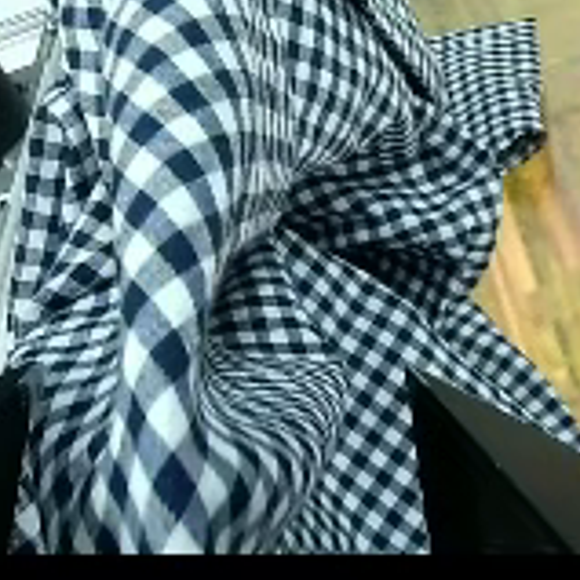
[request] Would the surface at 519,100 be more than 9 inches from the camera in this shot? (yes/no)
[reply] yes
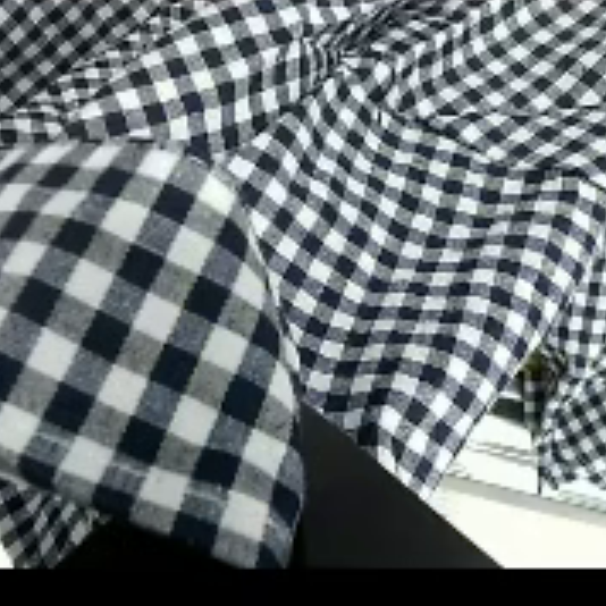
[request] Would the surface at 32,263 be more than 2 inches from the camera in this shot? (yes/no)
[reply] yes
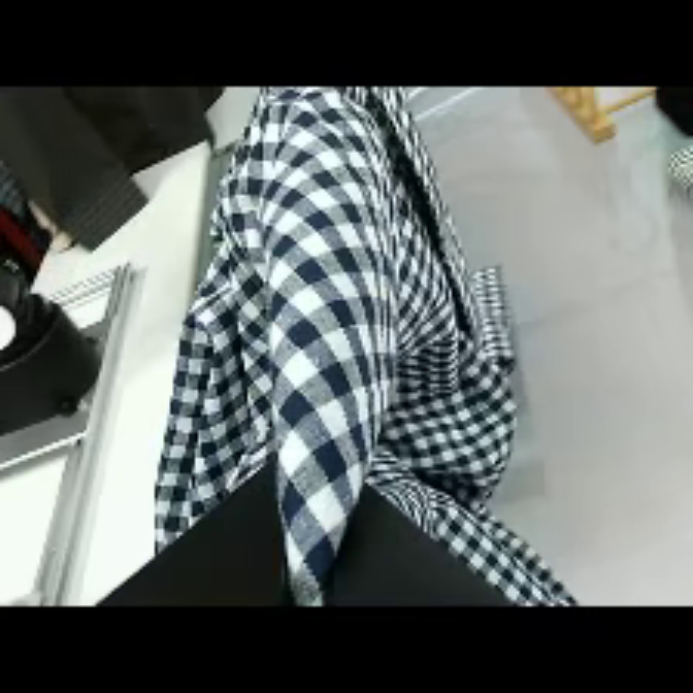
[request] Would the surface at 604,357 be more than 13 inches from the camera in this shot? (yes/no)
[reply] yes
